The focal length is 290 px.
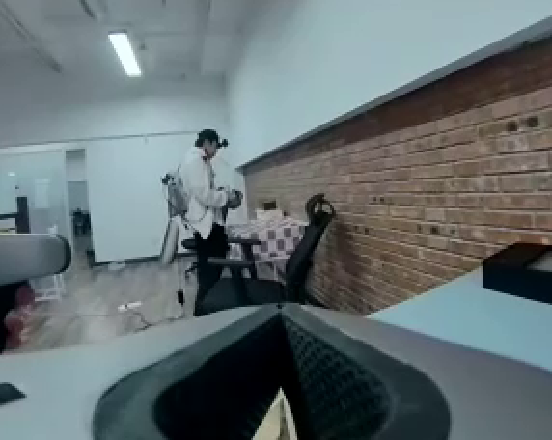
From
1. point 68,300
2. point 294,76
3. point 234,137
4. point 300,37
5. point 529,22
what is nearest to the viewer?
point 529,22

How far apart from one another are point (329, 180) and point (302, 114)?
19.30 inches

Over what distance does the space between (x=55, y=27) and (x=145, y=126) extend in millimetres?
2058

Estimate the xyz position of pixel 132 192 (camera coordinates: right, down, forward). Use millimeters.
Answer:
(-2370, -404, 4525)

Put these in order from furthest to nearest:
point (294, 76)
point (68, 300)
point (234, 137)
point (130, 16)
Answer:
point (234, 137)
point (68, 300)
point (130, 16)
point (294, 76)

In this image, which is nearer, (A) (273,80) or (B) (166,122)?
(A) (273,80)

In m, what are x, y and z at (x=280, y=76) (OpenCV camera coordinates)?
(0.036, -1.139, 2.122)

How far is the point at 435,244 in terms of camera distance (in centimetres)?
113.9

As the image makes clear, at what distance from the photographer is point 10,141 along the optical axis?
148.84 inches

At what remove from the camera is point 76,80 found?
3971 mm

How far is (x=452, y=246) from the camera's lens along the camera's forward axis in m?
1.051

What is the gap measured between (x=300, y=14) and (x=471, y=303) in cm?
187.6

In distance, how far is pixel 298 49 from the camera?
174.8 centimetres

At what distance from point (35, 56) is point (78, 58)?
83.4 cm

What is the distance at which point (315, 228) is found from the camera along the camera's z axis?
1.632 metres

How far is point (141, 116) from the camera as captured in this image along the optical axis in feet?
14.448

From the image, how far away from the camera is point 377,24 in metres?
0.994

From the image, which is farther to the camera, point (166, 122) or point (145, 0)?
point (166, 122)

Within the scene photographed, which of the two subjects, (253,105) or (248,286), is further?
(253,105)

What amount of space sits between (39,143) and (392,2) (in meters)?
5.380

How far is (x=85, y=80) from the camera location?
4023 millimetres

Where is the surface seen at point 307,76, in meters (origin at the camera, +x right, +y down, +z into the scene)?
(0.204, -0.910, 1.690)

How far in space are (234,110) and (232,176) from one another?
119.2cm
